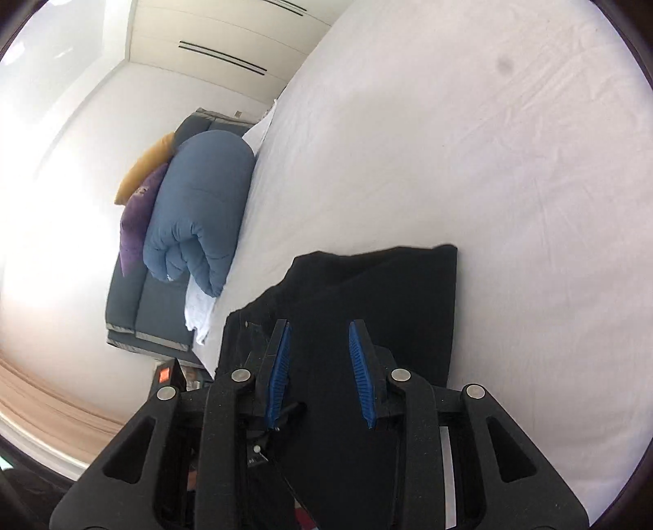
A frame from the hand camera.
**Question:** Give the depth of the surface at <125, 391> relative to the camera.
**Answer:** approx. 151.1 cm

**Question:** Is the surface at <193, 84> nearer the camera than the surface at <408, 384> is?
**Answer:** no

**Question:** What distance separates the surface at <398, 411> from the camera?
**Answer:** approx. 6.6 cm

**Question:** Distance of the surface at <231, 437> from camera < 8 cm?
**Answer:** yes

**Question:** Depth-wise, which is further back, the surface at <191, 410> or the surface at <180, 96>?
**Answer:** the surface at <180, 96>

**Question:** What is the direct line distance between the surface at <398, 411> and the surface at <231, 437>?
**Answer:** approx. 4.9 cm

